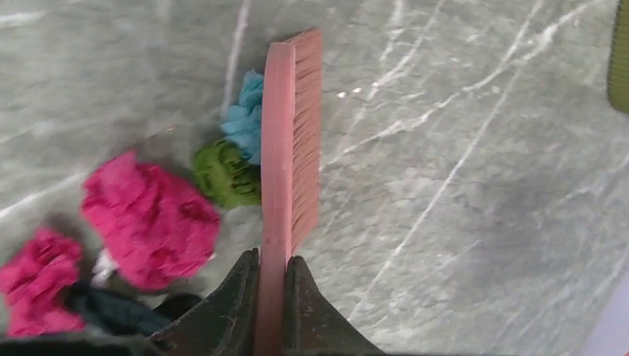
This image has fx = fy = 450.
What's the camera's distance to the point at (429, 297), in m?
approx. 0.394 m
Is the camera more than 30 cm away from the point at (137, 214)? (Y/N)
N
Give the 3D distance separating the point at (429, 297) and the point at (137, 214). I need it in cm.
approx. 28.0 cm
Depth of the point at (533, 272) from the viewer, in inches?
approx. 18.6 in
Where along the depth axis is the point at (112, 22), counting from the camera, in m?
approx. 0.193 m
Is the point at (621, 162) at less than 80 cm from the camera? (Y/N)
Y
